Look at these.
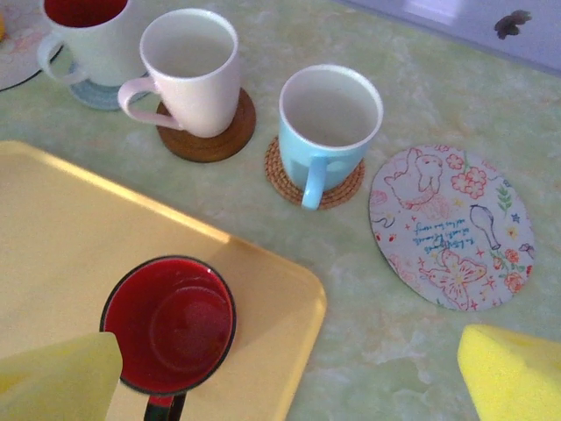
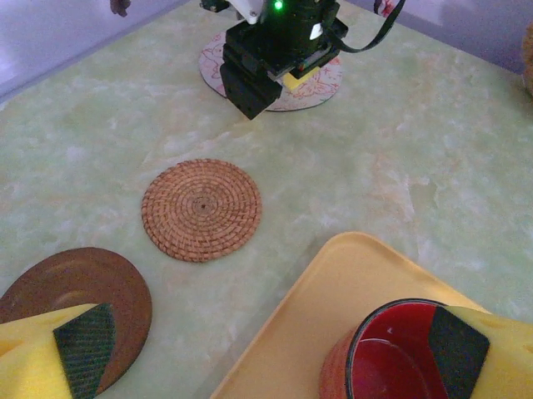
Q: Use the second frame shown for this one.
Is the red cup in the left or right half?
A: right
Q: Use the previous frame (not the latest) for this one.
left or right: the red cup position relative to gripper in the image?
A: left
